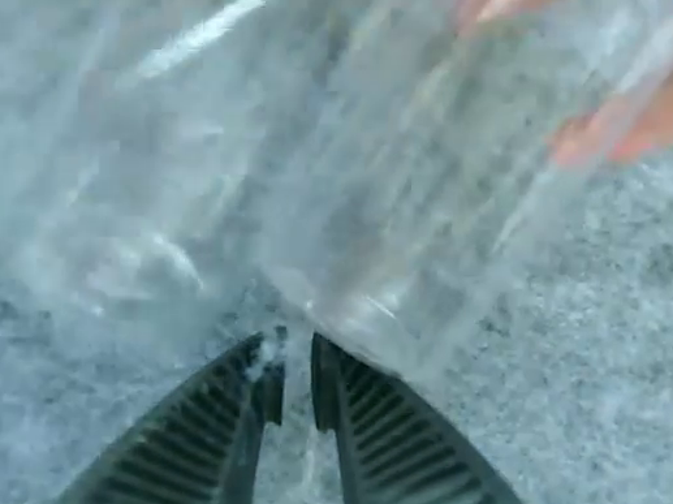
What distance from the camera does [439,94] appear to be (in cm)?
13.9

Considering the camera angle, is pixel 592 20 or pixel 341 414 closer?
pixel 341 414

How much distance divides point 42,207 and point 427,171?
0.086 metres

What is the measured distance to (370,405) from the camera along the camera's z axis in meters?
0.105

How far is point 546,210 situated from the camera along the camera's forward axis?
140 millimetres

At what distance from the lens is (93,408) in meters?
0.124

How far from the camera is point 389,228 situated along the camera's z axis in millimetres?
135

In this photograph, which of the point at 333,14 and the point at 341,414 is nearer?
the point at 341,414

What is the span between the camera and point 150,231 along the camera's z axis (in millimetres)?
129

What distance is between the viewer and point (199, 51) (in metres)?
0.134

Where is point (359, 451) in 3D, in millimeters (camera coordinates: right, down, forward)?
(4, 32, 95)

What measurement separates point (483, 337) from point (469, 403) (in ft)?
0.049

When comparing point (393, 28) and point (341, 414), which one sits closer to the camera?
point (341, 414)

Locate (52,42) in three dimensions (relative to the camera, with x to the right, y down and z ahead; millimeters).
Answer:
(-63, -47, 130)

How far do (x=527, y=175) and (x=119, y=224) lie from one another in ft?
0.311

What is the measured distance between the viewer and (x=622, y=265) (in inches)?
5.55

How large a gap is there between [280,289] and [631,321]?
84mm

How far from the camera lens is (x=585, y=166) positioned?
0.465 ft

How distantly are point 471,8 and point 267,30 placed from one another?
50 mm

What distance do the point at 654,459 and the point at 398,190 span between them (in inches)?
3.41

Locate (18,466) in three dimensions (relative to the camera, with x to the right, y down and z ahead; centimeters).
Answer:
(-6.5, 4.4, 12.2)
